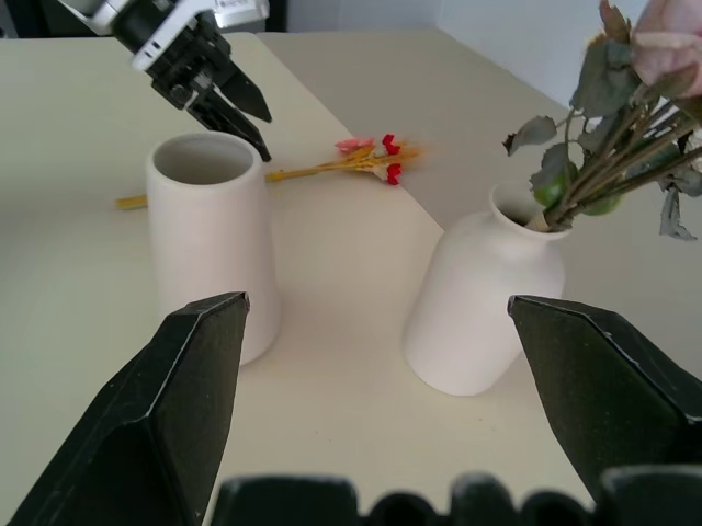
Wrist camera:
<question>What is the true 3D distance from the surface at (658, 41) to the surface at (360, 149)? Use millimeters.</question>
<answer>The distance separating the surface at (658, 41) and the surface at (360, 149) is roughly 351 mm.</answer>
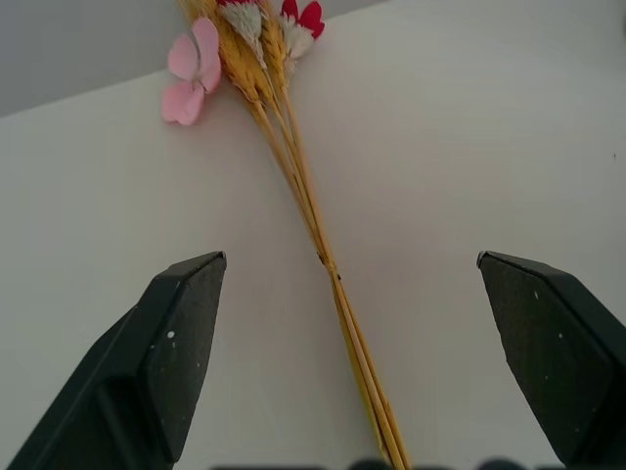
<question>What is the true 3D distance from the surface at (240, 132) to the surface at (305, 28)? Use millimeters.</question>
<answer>The distance separating the surface at (240, 132) and the surface at (305, 28) is roughly 64 mm.</answer>
